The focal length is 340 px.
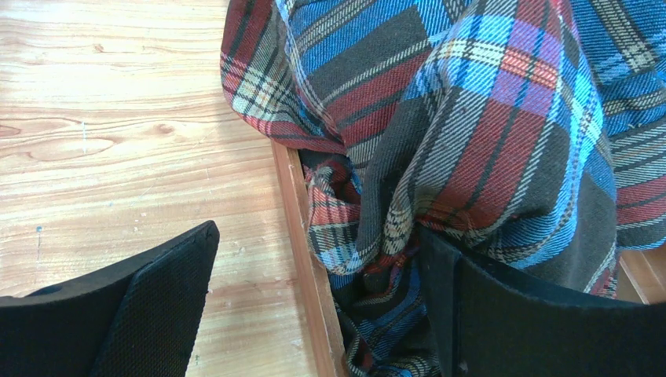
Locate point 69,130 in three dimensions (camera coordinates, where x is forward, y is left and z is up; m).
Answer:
(0.209, 0.163, 0.035)

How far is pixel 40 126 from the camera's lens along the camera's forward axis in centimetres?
20.7

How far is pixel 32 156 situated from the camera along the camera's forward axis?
0.648ft

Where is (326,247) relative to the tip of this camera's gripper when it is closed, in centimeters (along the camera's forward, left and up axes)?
(-1.6, -0.5, -0.4)

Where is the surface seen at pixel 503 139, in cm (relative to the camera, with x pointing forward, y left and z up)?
(9.1, -4.7, 1.3)

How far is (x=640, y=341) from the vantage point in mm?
45

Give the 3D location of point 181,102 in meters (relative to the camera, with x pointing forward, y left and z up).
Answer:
(0.233, 0.103, 0.058)

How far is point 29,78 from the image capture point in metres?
0.219

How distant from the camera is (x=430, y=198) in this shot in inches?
4.16

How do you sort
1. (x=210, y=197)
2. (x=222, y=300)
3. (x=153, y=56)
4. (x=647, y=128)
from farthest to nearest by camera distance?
1. (x=153, y=56)
2. (x=210, y=197)
3. (x=222, y=300)
4. (x=647, y=128)

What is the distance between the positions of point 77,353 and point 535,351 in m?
0.088

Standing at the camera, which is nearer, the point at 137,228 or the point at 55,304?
the point at 55,304

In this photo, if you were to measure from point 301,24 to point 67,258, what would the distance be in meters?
0.172

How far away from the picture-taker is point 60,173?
0.196m

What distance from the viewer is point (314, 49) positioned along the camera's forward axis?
0.391 ft

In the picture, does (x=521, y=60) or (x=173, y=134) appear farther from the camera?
(x=173, y=134)

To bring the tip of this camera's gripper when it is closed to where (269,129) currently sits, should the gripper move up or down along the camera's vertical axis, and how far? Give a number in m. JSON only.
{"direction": "up", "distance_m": 0.048}

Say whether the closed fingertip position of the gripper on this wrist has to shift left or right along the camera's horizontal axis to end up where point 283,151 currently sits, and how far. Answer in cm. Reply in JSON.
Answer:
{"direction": "left", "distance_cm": 2.1}

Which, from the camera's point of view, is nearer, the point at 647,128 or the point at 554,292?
the point at 554,292

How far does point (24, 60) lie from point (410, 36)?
26.1 cm

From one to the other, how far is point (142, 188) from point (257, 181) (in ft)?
0.225

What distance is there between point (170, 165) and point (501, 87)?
0.191 metres

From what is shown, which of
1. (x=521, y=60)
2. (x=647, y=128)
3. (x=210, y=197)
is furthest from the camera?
(x=210, y=197)

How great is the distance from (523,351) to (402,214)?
52 mm

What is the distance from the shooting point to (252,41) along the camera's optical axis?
157mm

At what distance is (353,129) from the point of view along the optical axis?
0.118m

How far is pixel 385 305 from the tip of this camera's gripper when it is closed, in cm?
4.6
